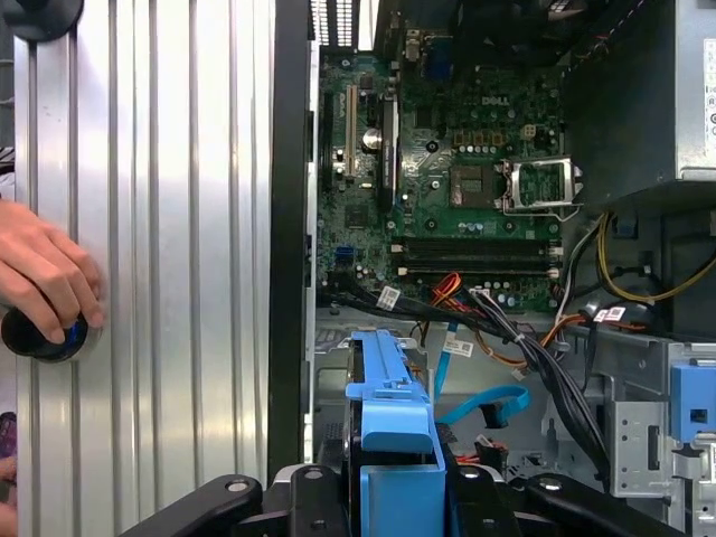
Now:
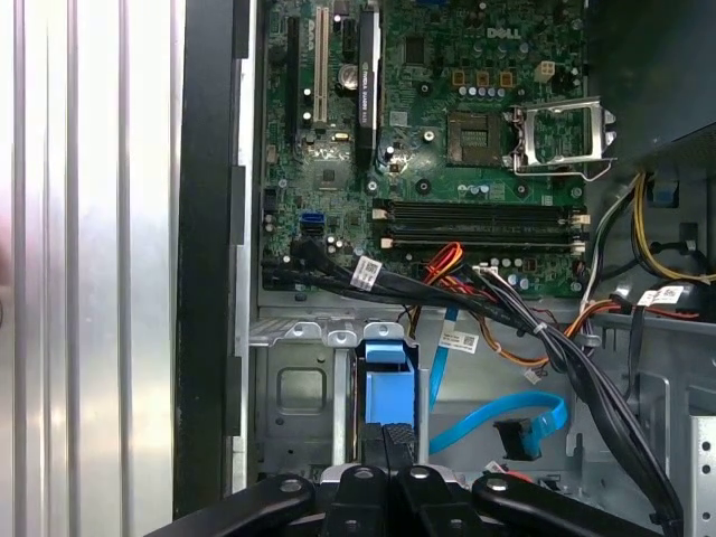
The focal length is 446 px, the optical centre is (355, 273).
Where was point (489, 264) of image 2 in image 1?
[483, 287]
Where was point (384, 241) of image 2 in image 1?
[400, 269]
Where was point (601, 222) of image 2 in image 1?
[573, 251]
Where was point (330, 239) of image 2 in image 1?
[358, 268]
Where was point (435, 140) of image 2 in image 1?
[441, 187]
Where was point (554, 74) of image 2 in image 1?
[535, 135]
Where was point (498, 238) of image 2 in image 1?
[490, 266]
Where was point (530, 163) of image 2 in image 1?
[516, 206]
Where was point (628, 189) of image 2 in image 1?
[596, 224]
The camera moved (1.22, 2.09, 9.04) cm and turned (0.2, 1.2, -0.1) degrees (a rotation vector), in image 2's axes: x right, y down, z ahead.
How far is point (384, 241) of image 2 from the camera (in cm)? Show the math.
Match in image 1: (400, 269)
Lens distortion: small
With the camera's turn undone = (400, 269) rotated by (-0.2, -1.2, 0.1) degrees = (391, 271)
Shift in y = 271 - 241 = 30 px
Pixels from centre = 271 - 273 = -2 px
Depth = (focal length · move down - pixels from centre · move ahead) / shift = (446 · 2.09 - (-2) · 9.04) / 30 = (932.14 - (-18.08)) / 30 = 950.22 / 30 = 31.7 cm
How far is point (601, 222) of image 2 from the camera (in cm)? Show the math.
Match in image 1: (573, 251)
Lens distortion: small
With the camera's turn undone = (573, 251) rotated by (-0.2, -1.2, 0.1) degrees = (562, 253)
Shift in x = 562 - 601 = -39 px
Pixels from centre = 562 - 355 = 207 px
Depth = (focal length · move right - pixels from centre · move ahead) / shift = (446 · 1.22 - 207 · 9.04) / (-39) = (544.12 - 1871.28) / (-39) = -1327.16 / (-39) = 34.0 cm
